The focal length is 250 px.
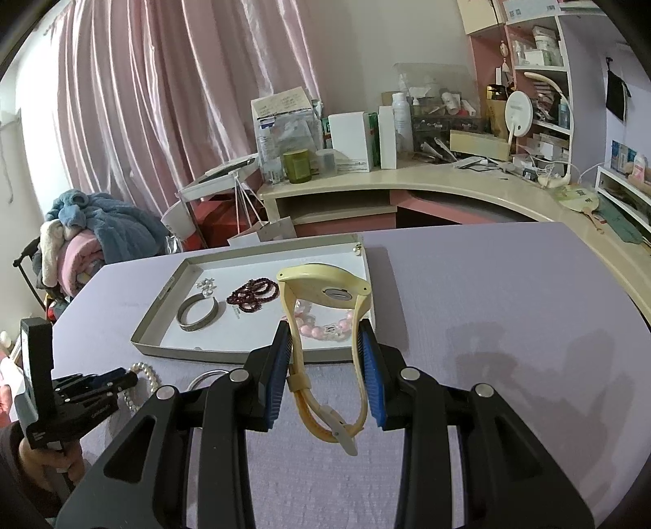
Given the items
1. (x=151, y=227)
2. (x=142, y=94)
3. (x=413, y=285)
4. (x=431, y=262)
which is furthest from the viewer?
(x=151, y=227)

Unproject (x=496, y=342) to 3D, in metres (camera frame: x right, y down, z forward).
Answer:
(0.168, 0.076, 0.196)

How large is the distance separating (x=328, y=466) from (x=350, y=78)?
44.44 inches

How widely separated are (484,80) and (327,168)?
864mm

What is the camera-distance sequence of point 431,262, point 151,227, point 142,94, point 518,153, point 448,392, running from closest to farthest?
point 448,392 < point 431,262 < point 518,153 < point 142,94 < point 151,227

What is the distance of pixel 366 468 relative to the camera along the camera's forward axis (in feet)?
0.448

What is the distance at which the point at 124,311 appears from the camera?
13.43 inches

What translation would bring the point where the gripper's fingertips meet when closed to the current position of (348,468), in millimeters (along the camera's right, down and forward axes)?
(16, 113, 10)

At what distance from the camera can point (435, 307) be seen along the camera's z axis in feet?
0.824

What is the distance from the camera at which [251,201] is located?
2.294ft

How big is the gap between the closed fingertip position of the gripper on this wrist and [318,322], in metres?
0.138

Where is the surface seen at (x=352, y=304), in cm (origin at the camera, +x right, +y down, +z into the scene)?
(1.4, 2.0, 12.3)

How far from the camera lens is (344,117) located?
0.642 metres

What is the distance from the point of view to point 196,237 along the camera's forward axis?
0.757m

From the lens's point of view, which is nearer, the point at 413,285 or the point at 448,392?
the point at 448,392

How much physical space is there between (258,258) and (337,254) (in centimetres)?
12.2

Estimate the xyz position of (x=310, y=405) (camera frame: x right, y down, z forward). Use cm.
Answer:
(-0.7, 6.3, 10.1)

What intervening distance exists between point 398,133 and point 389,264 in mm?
685

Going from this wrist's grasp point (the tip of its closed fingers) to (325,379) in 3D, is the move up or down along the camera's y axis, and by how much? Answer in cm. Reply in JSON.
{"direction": "down", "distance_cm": 6.6}

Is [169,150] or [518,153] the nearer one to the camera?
[518,153]

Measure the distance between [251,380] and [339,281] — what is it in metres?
0.059

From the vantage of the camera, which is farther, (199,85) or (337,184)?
(199,85)

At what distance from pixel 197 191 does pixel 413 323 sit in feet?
2.257

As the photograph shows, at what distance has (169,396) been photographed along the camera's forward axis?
0.200ft

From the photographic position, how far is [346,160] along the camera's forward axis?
72.0cm

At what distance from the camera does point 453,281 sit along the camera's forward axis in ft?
0.906

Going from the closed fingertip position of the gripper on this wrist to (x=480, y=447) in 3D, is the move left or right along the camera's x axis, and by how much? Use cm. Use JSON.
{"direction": "right", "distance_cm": 4.1}
